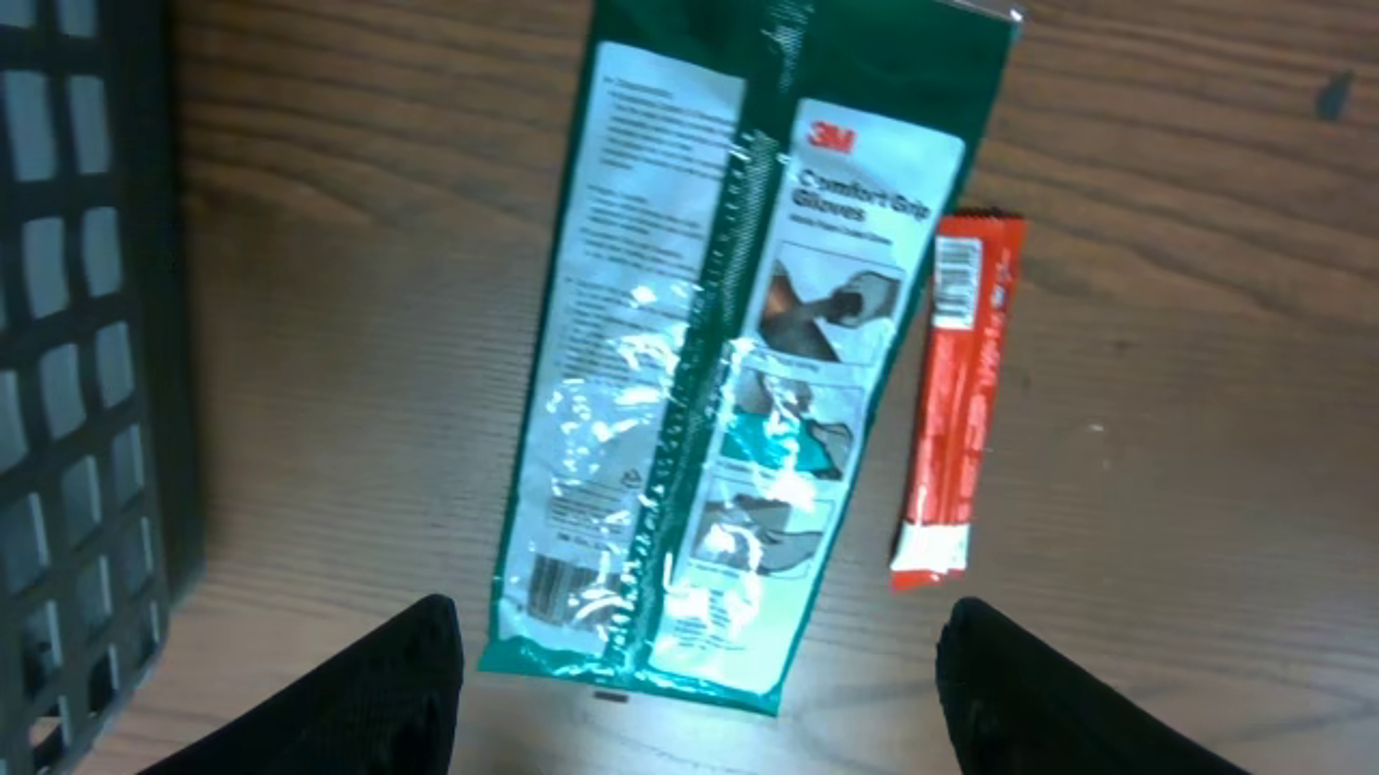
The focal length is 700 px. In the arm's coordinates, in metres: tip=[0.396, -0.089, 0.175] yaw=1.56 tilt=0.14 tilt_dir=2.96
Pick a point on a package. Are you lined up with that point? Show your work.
Package: pixel (783, 115)
Going straight down, the gripper lands at: (682, 333)
Offset right in the image: about 0.033 m
Offset up in the image: about 0.075 m
Image right, in the arm's axes = (cos(yaw), sin(yaw)) = (cos(1.56), sin(1.56)) = (0.011, 1.000)
Image up, in the arm's axes = (-sin(yaw), cos(yaw)) = (-1.000, 0.011)
Move = offset right * image right + offset up * image up = 0.033 * (0.011, 1.000) + 0.075 * (-1.000, 0.011) = (-0.075, 0.034) m
Goal = tip + move = (0.396, -0.089) + (-0.075, 0.034) = (0.321, -0.055) m
Distance to move = sqrt((-0.075)^2 + 0.034^2) = 0.082 m
Lined up (within 0.02 m)? 0.082 >= 0.02, so no
